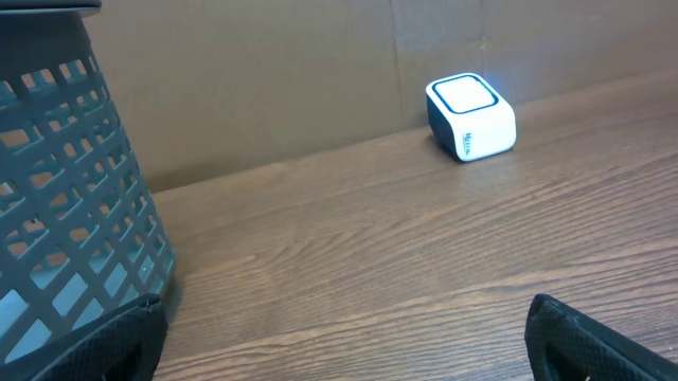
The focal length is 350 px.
In which direction and by how much should the end effector translate sideways to align with the basket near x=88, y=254 (mm)?
Left 167 mm.
Ignoring left-right and up-down, how far ahead of the fingers along the gripper's axis is the basket (mm)?
114 mm.
